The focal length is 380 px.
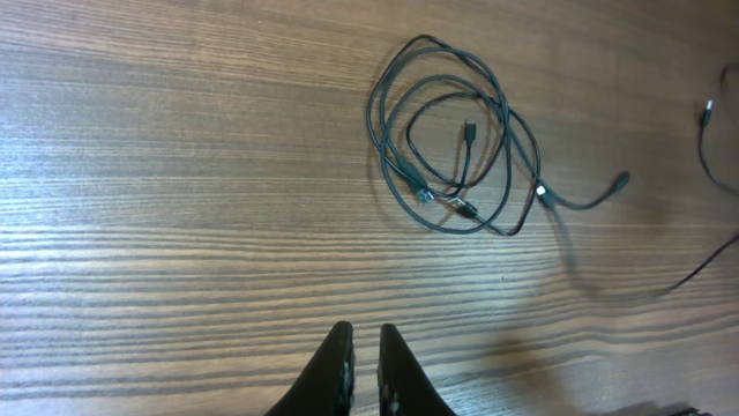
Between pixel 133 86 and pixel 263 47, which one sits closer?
pixel 133 86

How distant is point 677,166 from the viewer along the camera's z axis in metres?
0.491

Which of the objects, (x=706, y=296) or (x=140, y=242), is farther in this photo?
(x=706, y=296)

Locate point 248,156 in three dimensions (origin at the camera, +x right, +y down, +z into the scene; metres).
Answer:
(-0.095, -0.041, 0.292)

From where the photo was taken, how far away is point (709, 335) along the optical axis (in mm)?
480

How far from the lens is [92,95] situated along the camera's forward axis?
25.8 cm

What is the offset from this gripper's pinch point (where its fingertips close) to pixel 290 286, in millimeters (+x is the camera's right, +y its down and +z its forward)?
(-62, 27, 199)

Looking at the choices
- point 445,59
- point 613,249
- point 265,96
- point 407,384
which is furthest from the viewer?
point 613,249

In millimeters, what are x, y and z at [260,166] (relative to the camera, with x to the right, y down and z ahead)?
(-86, -33, 294)

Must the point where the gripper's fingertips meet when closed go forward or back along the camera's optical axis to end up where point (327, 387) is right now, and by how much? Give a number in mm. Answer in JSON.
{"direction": "back", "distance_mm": 33}

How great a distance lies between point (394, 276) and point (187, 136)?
199mm

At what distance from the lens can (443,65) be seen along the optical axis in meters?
0.369

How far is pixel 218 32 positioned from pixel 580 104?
392mm

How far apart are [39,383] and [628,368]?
54.1cm

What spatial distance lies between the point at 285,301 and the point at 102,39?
0.231m

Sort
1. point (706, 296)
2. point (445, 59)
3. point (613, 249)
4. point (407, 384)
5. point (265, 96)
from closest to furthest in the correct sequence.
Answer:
point (407, 384) < point (265, 96) < point (445, 59) < point (613, 249) < point (706, 296)

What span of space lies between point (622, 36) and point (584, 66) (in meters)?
0.092

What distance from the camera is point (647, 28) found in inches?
19.55

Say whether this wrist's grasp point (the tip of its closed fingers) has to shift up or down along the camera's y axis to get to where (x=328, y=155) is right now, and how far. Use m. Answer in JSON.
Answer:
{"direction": "up", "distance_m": 0.079}

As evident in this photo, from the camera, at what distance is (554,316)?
38.9 cm

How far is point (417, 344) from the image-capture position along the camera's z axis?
33.0 cm

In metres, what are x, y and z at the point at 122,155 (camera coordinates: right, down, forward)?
(-0.174, -0.037, 0.261)

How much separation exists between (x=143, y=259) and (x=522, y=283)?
33.6cm

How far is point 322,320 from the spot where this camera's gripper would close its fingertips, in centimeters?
21.7

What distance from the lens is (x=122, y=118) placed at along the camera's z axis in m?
0.263

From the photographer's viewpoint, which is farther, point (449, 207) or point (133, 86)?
point (449, 207)

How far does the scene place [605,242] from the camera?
0.428 metres
